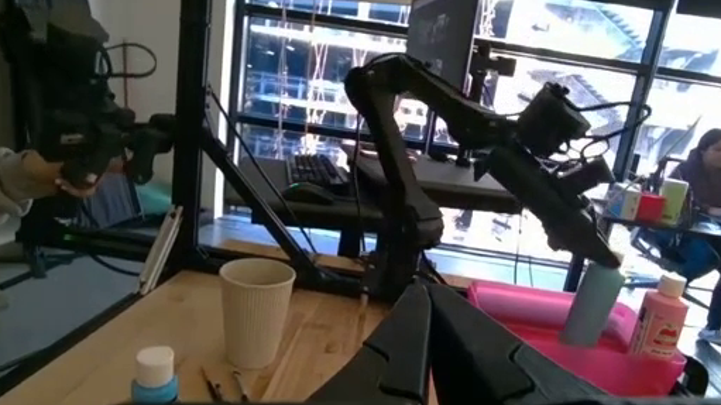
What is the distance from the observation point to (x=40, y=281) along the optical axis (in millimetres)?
2397

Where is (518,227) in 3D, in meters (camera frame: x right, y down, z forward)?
(1.180, 0.190, 3.346)

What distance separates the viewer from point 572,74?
336.3 centimetres

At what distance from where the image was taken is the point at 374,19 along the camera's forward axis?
343.4cm

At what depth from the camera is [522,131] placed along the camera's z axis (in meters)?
0.566

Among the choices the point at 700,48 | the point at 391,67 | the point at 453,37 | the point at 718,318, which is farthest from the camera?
the point at 700,48

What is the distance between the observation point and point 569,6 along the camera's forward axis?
3.289 m

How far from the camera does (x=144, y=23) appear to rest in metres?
3.347

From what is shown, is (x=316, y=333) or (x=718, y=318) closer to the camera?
(x=316, y=333)

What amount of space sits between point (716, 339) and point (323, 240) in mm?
2813

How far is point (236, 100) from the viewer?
367.8 centimetres

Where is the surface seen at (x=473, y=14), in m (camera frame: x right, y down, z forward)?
(0.261, -0.430, 1.056)

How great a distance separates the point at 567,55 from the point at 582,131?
10.629 feet

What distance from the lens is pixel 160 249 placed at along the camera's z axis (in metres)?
0.704

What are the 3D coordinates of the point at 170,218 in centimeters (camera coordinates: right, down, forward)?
(-29.3, 2.5, 72.9)

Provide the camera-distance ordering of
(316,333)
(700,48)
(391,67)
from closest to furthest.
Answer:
(316,333) < (391,67) < (700,48)

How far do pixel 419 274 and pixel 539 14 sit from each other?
3213 millimetres

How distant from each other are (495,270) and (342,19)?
2.158m

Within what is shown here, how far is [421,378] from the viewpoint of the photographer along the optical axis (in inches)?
2.44

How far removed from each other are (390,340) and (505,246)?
137.98 inches

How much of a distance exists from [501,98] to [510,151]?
10.210ft

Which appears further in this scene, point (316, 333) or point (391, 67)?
point (391, 67)

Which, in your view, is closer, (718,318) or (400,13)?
(718,318)
